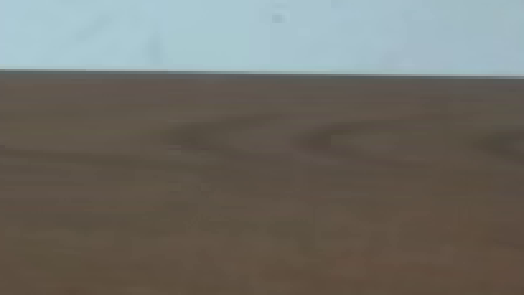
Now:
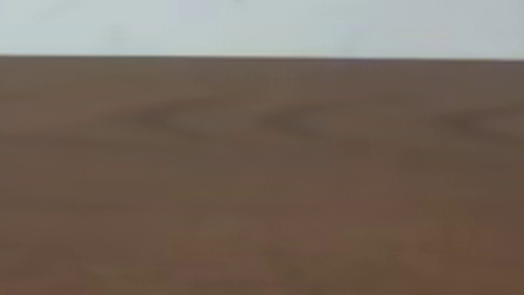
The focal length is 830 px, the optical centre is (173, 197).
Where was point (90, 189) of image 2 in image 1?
[130, 209]
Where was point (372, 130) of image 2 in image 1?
[409, 151]
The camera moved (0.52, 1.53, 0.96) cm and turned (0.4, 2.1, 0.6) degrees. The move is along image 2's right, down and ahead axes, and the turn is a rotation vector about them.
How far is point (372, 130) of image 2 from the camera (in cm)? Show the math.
Same point in image 1: (409, 151)
Lens distortion: small
With the camera's turn undone = (409, 151) rotated by (-0.4, -2.1, -0.6) degrees = (376, 155)
Disparity in y = 155 − 130 = 25 px
Pixels from centre = 155 − 197 = -42 px
Depth = (focal length × move down − pixels from centre × move ahead) ÷ disparity = (830 × 1.53 − (-42) × 0.96) ÷ 25 = (1269.9 − (-40.32)) ÷ 25 = 1310.22 ÷ 25 = 52.4 cm
